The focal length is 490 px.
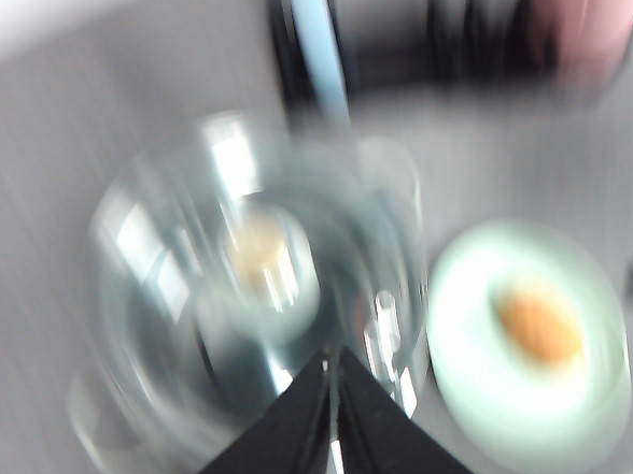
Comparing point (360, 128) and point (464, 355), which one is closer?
point (464, 355)

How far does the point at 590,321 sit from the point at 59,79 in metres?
0.673

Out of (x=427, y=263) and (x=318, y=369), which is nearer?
(x=318, y=369)

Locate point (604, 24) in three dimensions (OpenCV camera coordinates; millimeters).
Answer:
(291, -216, 486)

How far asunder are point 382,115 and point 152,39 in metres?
0.308

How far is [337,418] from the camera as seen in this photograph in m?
0.109

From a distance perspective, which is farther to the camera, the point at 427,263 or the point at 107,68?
the point at 107,68

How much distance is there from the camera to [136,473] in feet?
1.443

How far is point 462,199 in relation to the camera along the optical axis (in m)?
0.573

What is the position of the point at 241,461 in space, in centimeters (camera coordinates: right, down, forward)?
(-1.2, 3.5, 7.6)

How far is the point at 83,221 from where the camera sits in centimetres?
54.0

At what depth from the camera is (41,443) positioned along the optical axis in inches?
17.62

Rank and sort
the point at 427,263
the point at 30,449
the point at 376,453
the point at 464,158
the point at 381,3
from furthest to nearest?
the point at 381,3 > the point at 464,158 > the point at 427,263 > the point at 30,449 > the point at 376,453

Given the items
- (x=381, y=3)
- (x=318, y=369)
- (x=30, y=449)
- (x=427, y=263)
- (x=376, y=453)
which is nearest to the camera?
(x=376, y=453)

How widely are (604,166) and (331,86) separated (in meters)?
0.372

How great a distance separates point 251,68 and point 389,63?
0.176m

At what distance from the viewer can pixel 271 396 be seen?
42.4 cm

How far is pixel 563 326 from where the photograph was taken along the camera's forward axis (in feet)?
1.525

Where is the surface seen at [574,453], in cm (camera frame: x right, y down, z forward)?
(25.0, 21.0, 46.2)

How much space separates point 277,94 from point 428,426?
0.423m

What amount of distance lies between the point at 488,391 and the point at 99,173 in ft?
1.573

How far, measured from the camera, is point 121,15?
2.123 feet

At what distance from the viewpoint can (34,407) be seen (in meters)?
0.460
